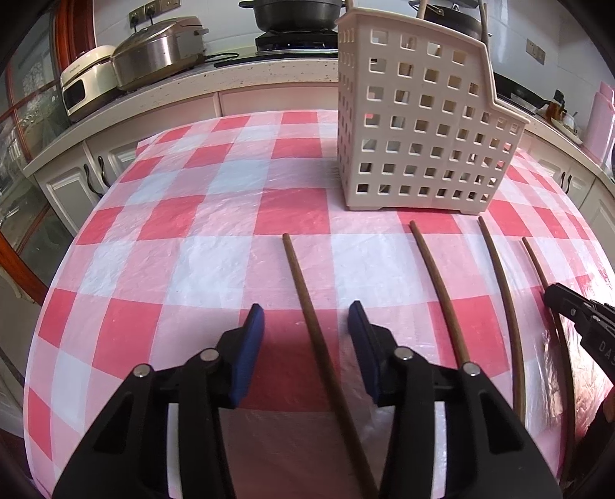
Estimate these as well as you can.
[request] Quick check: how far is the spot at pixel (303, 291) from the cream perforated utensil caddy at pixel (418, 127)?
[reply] 0.131 m
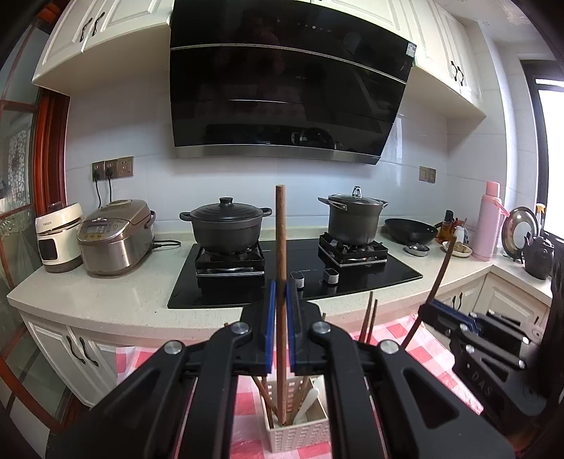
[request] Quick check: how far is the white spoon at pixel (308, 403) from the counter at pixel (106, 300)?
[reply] 0.573 m
